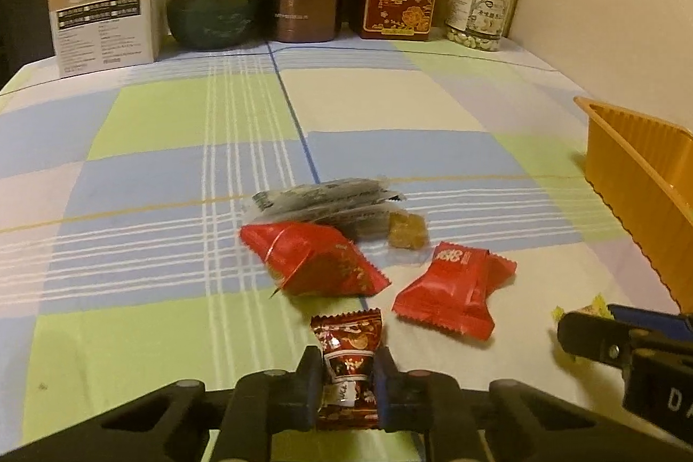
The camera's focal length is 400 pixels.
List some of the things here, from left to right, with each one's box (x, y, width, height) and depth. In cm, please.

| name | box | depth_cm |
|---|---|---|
| red wrapped candy | [240, 222, 150, 74] | 17.1 |
| clear plastic snack packet | [248, 192, 152, 34] | 20.5 |
| clear plastic snack packet | [251, 178, 147, 43] | 21.1 |
| red wrapped candy | [393, 242, 123, 98] | 18.0 |

